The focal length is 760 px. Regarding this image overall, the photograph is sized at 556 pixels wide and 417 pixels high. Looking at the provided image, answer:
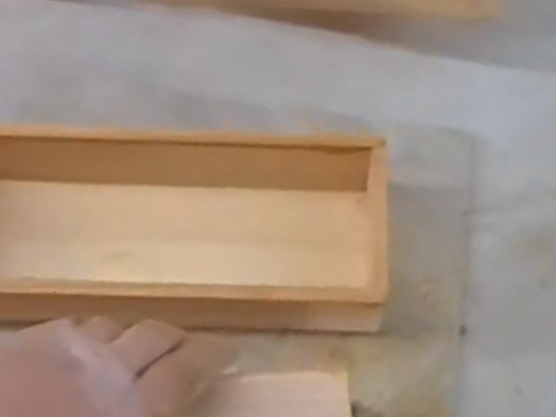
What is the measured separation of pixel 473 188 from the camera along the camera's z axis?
505 millimetres

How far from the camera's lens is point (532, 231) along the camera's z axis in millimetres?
495

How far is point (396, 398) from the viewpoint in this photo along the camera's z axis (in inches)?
17.53

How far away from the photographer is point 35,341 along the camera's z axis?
311 millimetres

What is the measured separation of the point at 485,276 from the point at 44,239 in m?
0.275

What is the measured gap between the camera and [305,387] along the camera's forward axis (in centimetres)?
34.9

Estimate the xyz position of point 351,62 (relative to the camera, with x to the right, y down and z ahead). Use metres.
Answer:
(0.053, -0.104, 0.533)

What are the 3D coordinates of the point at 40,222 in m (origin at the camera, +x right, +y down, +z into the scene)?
(-0.145, 0.008, 0.487)

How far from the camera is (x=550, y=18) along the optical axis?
543 mm

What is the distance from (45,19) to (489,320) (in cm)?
37.2

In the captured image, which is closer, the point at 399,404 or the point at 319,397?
the point at 319,397

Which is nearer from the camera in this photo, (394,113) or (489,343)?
(489,343)

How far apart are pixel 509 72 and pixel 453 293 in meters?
0.167

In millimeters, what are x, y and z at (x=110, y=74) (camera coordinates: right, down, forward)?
(-115, -94, 540)

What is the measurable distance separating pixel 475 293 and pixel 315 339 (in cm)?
10.6

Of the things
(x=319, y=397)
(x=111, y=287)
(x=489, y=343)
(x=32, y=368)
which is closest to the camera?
(x=32, y=368)

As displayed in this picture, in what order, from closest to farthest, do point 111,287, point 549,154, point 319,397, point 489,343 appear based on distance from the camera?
point 319,397 → point 111,287 → point 489,343 → point 549,154

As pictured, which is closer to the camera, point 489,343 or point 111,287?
point 111,287

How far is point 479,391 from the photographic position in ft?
1.482

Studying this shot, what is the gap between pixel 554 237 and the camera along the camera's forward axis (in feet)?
1.621

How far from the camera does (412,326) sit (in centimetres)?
46.5

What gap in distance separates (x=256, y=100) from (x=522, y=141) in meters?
0.188

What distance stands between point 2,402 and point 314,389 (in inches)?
5.12
